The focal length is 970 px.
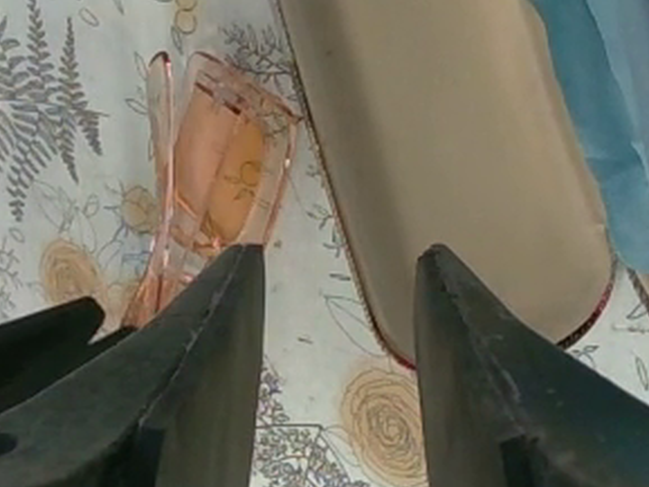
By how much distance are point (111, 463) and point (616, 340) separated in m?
0.195

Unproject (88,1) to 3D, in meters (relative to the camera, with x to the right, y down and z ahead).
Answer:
(-0.080, -0.083, 0.325)

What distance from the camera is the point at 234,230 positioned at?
31.3 centimetres

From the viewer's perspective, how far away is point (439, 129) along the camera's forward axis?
232mm

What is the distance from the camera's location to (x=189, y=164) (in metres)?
0.316

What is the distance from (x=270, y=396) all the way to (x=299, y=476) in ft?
0.094

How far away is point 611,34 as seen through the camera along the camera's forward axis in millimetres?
209

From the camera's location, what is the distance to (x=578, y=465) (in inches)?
2.66

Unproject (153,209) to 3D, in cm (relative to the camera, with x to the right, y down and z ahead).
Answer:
(-5.9, -1.2, 33.6)

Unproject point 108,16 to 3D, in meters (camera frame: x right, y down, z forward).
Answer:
(-0.072, -0.076, 0.321)

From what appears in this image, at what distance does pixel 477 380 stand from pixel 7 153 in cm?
32.2

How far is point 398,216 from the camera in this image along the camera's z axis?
0.222 metres

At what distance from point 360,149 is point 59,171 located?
0.179m

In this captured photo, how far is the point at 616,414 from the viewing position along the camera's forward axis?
84 mm

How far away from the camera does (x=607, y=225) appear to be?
225 millimetres

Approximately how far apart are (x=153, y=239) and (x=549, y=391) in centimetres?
26.5

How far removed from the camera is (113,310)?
14.40 inches

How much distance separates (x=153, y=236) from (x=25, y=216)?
0.073 meters
